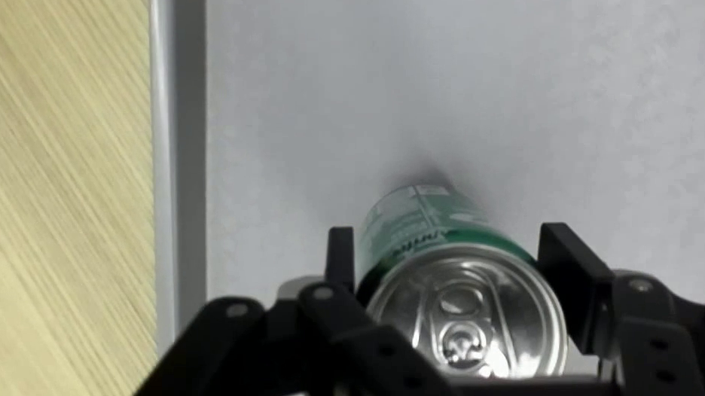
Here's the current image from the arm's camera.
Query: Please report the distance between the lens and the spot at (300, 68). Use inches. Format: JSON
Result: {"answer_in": 10}
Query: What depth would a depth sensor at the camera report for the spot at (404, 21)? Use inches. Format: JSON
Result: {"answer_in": 9}
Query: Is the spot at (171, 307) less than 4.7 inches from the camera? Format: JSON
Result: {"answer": false}
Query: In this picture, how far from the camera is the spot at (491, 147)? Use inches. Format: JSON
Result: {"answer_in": 10}
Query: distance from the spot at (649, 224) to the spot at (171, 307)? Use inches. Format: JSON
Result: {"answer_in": 9}
